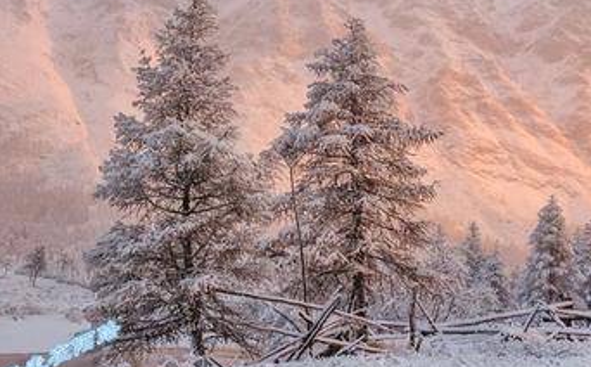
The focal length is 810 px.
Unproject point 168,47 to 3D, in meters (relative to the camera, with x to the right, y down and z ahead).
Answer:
(-3.20, -3.44, 20.74)

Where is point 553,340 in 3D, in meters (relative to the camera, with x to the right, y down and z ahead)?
(4.47, 2.71, 13.98)

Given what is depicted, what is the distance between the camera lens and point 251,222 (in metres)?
20.8

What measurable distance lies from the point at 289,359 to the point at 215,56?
10445mm

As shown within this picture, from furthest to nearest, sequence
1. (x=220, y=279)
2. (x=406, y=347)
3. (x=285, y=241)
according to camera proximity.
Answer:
(x=285, y=241) → (x=220, y=279) → (x=406, y=347)

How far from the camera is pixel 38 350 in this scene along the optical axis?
77590mm

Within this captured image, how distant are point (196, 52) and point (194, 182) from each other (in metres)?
3.30

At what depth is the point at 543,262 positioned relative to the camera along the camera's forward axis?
48.1 metres

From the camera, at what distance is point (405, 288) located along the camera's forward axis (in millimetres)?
22486

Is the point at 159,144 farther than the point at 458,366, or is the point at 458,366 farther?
the point at 159,144

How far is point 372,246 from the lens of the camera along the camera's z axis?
21.4 metres

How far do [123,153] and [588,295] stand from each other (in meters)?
38.7

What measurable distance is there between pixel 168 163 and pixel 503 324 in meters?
9.13

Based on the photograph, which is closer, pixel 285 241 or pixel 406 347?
pixel 406 347

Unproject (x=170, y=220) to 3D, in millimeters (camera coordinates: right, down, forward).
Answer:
(-2970, 868, 19924)

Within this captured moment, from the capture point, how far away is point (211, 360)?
1153cm

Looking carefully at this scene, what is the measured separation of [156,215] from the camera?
20859mm

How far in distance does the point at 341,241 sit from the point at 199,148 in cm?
461

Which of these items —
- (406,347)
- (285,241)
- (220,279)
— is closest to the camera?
(406,347)

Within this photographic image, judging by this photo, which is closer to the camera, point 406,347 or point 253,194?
point 406,347

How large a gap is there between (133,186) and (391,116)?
23.5 ft

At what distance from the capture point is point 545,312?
50.4 feet

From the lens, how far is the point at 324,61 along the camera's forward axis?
76.2 feet
